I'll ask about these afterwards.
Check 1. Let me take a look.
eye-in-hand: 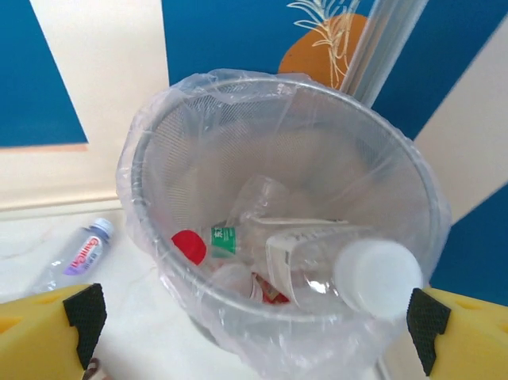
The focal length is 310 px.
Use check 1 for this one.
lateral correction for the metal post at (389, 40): right
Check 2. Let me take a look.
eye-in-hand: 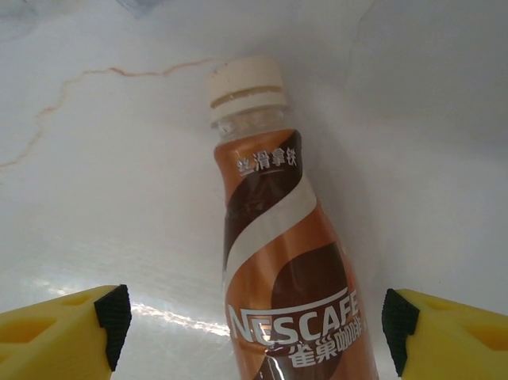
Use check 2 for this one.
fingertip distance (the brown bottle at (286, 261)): 2.0 cm
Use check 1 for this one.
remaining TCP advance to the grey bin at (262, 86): 28.6 cm
